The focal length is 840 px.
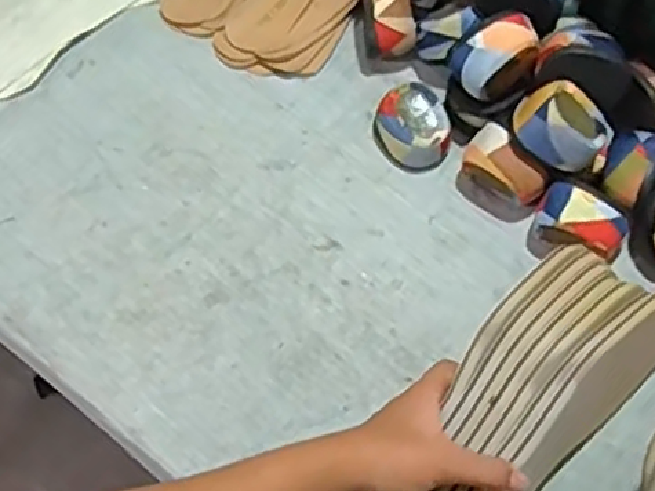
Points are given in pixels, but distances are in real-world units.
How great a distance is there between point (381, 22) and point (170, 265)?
245 millimetres

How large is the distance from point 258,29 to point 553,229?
0.963 feet

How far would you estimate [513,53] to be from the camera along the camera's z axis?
1.915 feet

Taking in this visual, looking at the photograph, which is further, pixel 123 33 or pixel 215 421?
pixel 123 33

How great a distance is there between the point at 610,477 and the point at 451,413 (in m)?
0.135

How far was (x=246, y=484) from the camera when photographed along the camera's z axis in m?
0.438

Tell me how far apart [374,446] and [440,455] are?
0.038 m

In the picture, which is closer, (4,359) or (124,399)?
(124,399)

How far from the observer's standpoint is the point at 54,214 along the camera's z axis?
2.077 ft

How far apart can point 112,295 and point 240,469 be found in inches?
8.49

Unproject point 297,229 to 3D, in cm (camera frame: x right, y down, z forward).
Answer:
(-2.3, -1.2, 62.6)

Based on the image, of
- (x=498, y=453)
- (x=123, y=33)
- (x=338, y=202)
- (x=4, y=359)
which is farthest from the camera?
(x=4, y=359)

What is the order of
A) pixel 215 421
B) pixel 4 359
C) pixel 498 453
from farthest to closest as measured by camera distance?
pixel 4 359
pixel 215 421
pixel 498 453

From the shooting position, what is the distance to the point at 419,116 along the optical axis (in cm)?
62.5

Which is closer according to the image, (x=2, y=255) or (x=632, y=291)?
(x=632, y=291)

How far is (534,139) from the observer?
0.577m

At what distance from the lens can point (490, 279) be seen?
605 millimetres

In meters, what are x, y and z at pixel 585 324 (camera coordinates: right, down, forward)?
(0.154, 0.047, 0.504)

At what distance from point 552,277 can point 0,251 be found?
1.289 feet

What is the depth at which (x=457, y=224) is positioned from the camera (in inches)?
24.66

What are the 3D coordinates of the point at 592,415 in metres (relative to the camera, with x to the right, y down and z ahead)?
(0.168, 0.108, 0.535)

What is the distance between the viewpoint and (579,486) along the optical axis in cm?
55.3

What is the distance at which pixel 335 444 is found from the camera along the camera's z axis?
1.530ft
